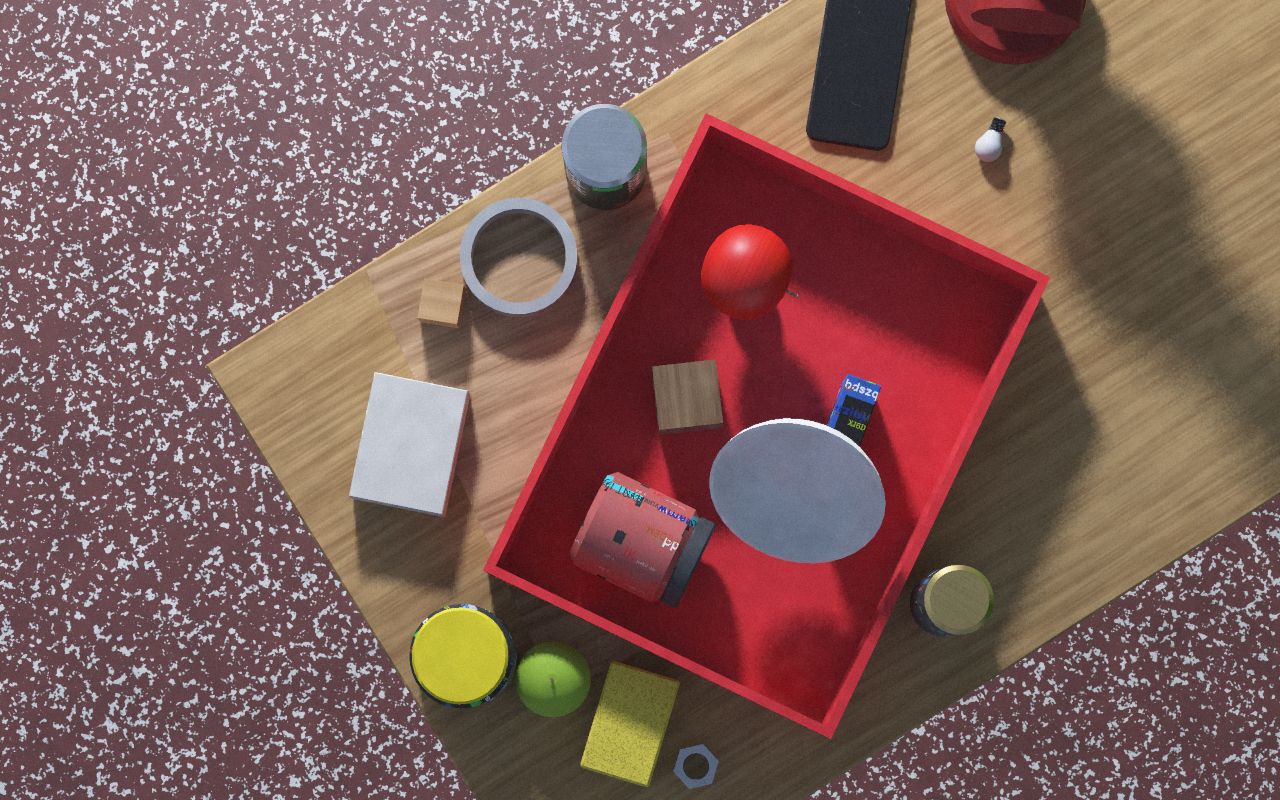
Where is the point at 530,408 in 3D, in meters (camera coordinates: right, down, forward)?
(-0.088, 0.007, 2.479)

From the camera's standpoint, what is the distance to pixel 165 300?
3.41 metres

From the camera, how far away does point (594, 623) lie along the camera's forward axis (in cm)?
239.0

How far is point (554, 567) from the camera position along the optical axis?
2.46 metres

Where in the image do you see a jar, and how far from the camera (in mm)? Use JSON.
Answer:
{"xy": [641, 540], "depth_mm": 2386}

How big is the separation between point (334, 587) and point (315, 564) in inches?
1.30

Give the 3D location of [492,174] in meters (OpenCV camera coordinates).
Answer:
(-0.164, -0.251, 3.418)

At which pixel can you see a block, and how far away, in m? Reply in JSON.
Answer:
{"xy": [687, 397], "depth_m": 2.426}

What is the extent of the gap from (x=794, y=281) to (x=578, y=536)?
11.03 inches

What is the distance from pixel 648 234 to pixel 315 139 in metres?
1.08

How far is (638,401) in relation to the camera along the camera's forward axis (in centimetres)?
247.7

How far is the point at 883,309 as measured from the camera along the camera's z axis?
248.3 cm

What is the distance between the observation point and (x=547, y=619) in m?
2.46

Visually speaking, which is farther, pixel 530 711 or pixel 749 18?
pixel 749 18

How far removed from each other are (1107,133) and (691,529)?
47.5cm

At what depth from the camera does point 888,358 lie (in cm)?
248.0

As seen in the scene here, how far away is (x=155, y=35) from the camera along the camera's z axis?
343.2 cm

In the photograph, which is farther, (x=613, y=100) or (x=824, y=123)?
(x=613, y=100)
